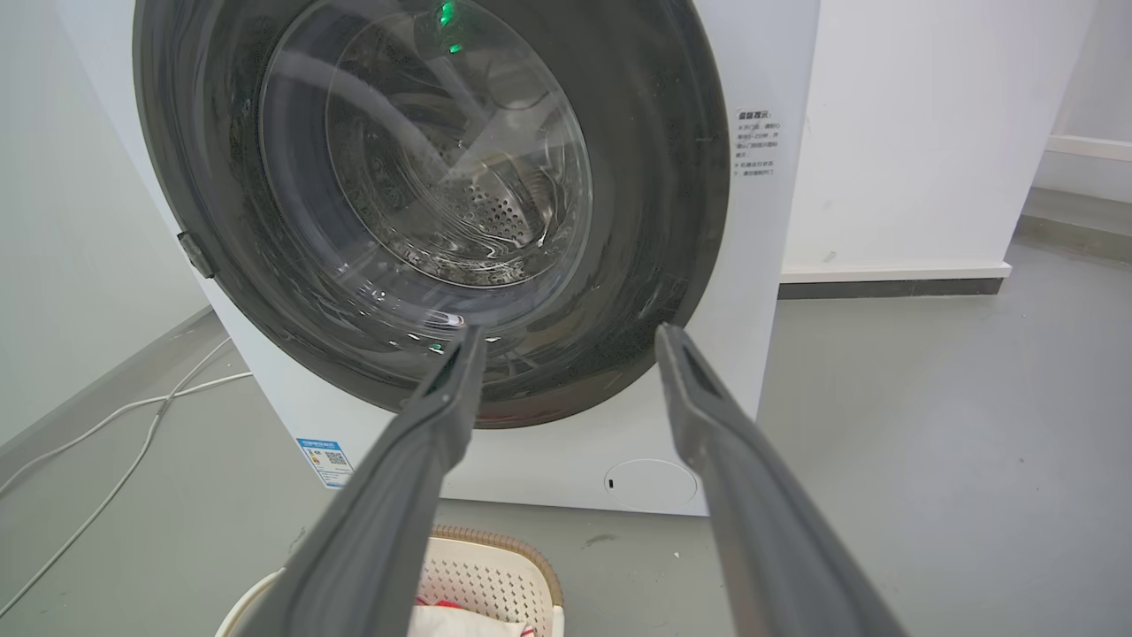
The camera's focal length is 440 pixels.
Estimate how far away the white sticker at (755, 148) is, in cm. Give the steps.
Actual size ≈ 4.2 cm
Edges: (754, 177), (758, 110)
Apparent size = √((758 − 754)² + (177 − 110)²) = 67 px
Depth = focal length × actual size ÷ apparent size = 440 × 4.2 ÷ 67 = 27.6 cm
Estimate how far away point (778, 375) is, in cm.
77.4
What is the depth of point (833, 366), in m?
0.77
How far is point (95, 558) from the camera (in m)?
0.64
